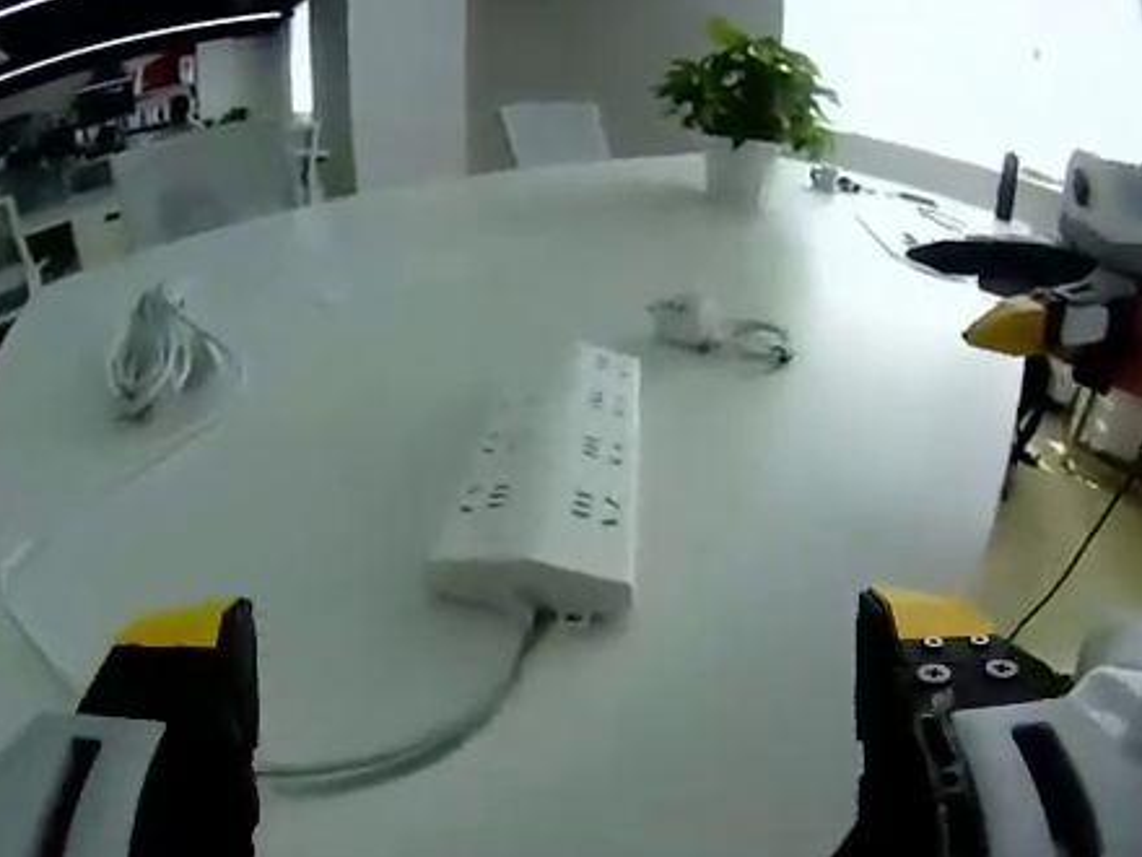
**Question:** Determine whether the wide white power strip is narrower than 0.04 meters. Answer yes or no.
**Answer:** No.

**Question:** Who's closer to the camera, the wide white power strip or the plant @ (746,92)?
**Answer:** The wide white power strip.

